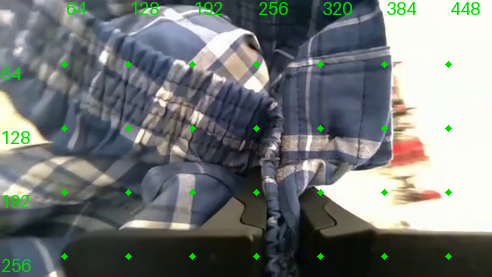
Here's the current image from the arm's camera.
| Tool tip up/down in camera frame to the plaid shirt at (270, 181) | up |
